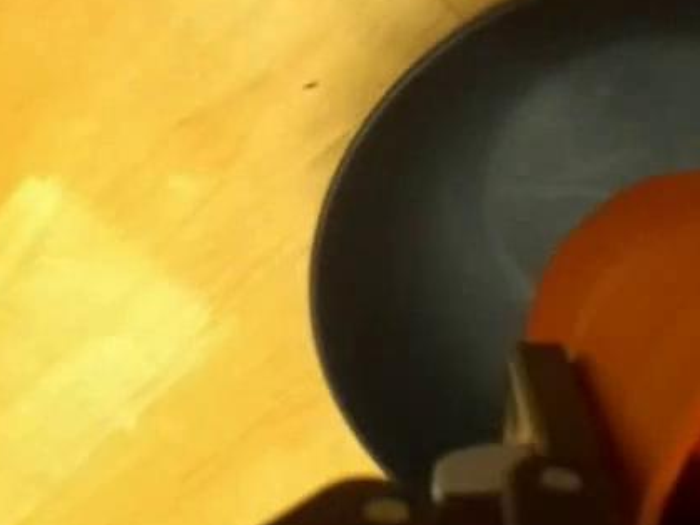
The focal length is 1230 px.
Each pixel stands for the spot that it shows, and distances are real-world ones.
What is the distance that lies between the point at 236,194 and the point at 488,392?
0.307 feet

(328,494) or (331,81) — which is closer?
(328,494)

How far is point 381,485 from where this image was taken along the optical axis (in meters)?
0.12

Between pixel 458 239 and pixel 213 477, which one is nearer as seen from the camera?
pixel 458 239

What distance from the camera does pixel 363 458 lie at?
16.07 inches

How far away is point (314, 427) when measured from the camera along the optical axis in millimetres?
403

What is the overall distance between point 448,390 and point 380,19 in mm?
103

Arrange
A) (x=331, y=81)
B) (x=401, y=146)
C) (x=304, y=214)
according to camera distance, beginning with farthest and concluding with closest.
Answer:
(x=304, y=214) → (x=331, y=81) → (x=401, y=146)

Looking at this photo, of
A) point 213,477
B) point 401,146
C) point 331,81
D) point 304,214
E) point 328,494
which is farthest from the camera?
point 213,477

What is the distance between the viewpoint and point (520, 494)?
0.12 m

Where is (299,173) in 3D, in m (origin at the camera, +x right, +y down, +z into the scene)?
(-0.014, -0.026, 0.354)

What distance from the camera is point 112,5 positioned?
0.34 m

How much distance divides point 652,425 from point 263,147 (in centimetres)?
23.0

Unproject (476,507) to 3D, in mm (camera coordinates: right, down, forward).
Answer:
(14, 26, 131)

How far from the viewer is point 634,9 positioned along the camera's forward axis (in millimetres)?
299

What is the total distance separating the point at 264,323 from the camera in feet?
1.26

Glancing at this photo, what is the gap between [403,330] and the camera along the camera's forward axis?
33.1 cm

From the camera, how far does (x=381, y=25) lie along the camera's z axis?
328mm

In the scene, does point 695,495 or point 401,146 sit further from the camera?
point 401,146

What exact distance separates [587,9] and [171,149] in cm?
12.9

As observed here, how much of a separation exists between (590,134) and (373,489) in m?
0.23

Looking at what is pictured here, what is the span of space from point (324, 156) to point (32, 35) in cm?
8.8

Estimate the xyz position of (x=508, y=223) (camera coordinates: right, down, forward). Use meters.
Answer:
(0.045, -0.011, 0.347)
